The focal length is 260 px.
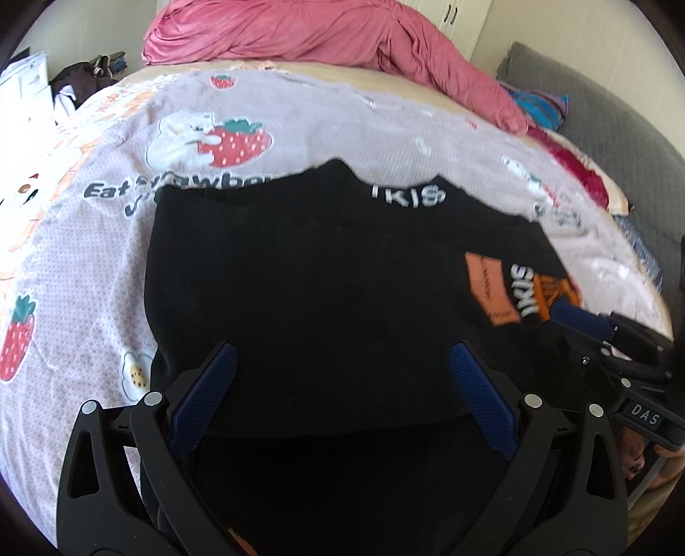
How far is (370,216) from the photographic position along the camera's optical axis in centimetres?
20.7

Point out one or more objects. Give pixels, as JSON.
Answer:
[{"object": "lilac strawberry-print cover", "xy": [86, 273]}, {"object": "crumpled pink blanket", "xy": [333, 38]}, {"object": "grey sofa", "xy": [600, 110]}]

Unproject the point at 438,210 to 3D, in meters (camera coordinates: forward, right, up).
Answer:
(0.240, 0.093, 0.060)

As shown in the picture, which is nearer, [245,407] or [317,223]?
[245,407]

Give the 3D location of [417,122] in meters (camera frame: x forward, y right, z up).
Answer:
(0.415, 0.138, 0.275)

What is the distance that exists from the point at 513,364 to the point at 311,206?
0.186 m

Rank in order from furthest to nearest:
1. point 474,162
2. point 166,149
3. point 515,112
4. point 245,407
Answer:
point 515,112
point 474,162
point 166,149
point 245,407

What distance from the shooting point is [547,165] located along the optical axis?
0.576 meters

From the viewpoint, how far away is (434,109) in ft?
1.725

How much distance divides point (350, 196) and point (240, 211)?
0.092 meters

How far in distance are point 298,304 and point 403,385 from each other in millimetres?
72

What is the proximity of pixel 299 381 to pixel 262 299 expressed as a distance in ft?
0.163

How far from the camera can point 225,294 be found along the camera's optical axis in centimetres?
13.4

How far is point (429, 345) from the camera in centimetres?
14.4

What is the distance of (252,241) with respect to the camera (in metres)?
0.160

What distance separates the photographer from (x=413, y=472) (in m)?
0.098

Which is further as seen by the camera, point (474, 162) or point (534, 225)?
point (474, 162)

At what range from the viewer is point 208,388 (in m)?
0.080
